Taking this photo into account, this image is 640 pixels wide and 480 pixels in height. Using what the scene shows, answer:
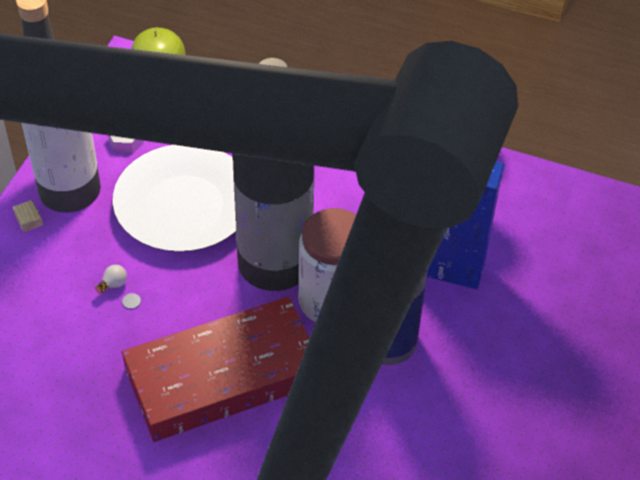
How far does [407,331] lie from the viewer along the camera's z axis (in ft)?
4.55

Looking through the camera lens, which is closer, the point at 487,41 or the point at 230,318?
the point at 230,318

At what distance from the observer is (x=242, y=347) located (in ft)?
4.59

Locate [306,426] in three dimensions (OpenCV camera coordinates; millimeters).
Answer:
(-9, 130, 901)

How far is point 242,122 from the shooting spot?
68.6cm

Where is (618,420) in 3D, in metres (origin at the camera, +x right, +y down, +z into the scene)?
(0.321, 0.194, 1.394)

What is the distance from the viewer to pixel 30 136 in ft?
4.81

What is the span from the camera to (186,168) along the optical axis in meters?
1.60

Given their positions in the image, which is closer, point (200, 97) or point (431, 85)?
point (431, 85)

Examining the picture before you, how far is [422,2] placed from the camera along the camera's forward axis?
10.534ft

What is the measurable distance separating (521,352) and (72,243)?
1.766 feet

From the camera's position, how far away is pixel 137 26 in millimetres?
3137

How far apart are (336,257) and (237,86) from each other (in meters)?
0.69

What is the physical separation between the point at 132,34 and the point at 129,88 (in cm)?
246.9

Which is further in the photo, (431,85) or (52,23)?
(52,23)

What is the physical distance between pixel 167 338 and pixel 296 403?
533mm

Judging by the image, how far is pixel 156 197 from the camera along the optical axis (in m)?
1.57
